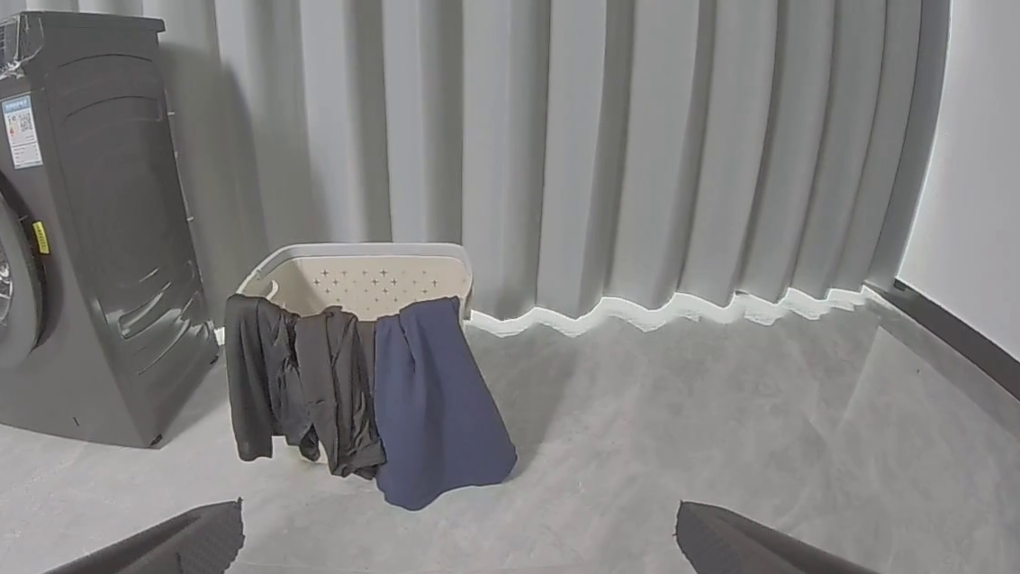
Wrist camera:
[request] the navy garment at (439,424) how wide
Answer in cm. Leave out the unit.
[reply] 17.1
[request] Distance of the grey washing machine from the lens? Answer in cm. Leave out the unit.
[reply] 57.2
